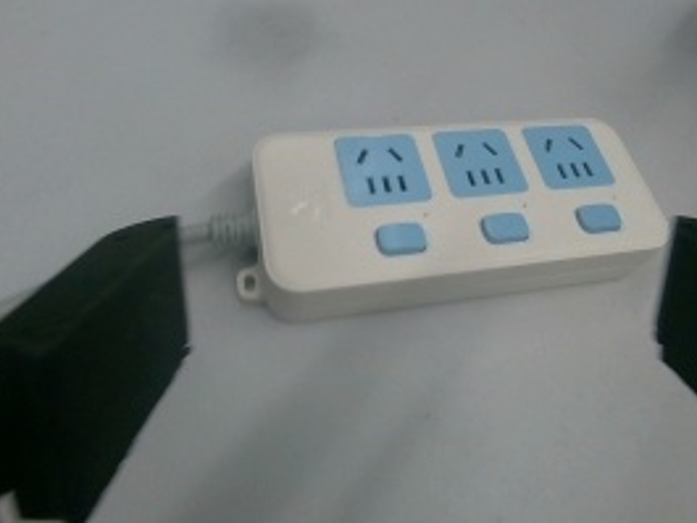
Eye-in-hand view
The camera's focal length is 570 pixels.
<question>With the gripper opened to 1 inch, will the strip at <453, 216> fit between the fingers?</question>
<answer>No.</answer>
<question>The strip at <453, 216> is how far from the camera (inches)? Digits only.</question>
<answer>8.7</answer>
